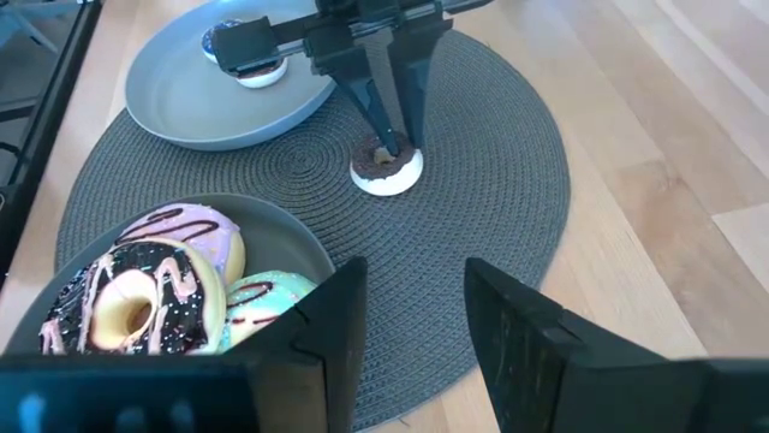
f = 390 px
Input: Give me the fingertip distance to the chocolate-drizzled donut at 139,304.
Output: 0.156 metres.
Input: Tell me how much farther the gripper must advance to line up with the light grey plate at 188,102.
Output: 0.249 metres.
Input: The gripper needs to line up with the light grey plate at 188,102; what side-to-side move does that take?
Output: 0.178 metres to the left.
